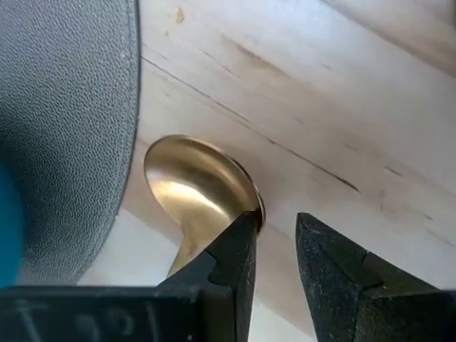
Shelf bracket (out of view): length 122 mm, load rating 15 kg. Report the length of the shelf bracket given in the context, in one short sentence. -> The shelf bracket is 122 mm long.
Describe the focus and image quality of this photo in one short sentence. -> The image is somewhat soft and low in resolution, though the main objects are still clear.
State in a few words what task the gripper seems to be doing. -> Picking up a gold spoon
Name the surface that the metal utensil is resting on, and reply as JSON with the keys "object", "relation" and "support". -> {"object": "gold spoon", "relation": "on", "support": "light wooden surface"}
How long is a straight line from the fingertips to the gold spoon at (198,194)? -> 0.036 m from the fingertips.
